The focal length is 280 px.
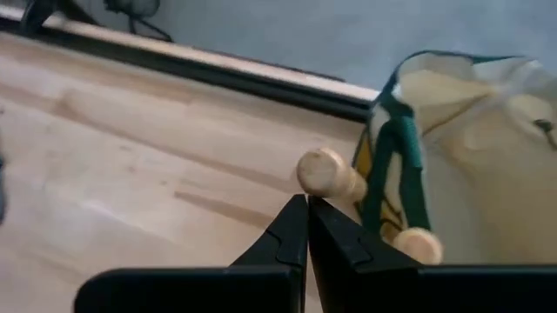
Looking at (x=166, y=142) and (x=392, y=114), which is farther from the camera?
(x=166, y=142)

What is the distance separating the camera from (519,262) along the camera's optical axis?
0.250 metres

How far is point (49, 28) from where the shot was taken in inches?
15.51

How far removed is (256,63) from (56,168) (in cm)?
27.7

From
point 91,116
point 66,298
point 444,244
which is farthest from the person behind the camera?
point 91,116

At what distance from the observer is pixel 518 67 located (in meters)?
0.158

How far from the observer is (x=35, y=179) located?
0.341 m

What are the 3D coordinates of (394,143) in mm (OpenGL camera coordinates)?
(62, 8, -159)

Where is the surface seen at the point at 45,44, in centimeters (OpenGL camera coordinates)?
(-34.8, 16.4, -40.7)

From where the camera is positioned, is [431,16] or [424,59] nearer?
[424,59]

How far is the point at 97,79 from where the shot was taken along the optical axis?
0.376m

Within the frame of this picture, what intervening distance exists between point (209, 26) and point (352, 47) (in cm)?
76.1

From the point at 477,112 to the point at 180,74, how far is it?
0.319m

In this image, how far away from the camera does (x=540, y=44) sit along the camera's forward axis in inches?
48.14

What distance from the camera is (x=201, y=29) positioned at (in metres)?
1.491

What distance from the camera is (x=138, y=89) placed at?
36.2 cm

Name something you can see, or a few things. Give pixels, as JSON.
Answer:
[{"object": "wooden handle", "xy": [324, 172]}]

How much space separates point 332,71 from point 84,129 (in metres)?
1.132
